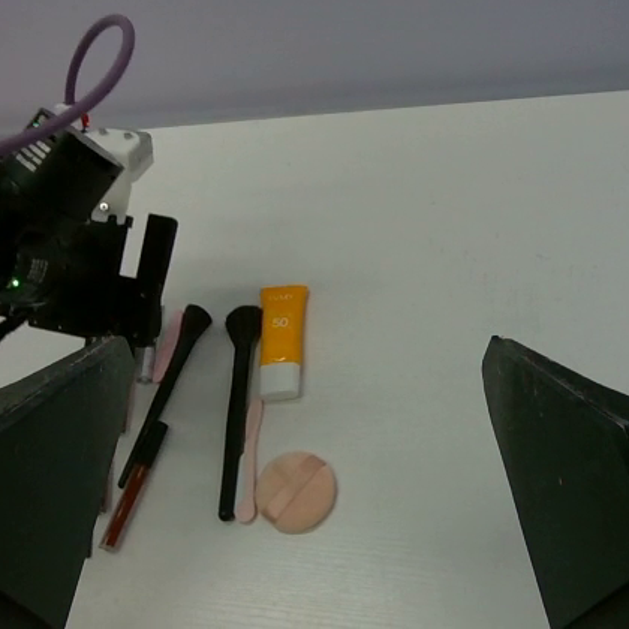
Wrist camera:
To crop the pink round compact out of the photo while keeping the tube, which edge should you trim from: top or bottom? -> Bottom.
Which is nearer to bumping into the bottom border of the picture: the pink round compact or the tube? -> The pink round compact.
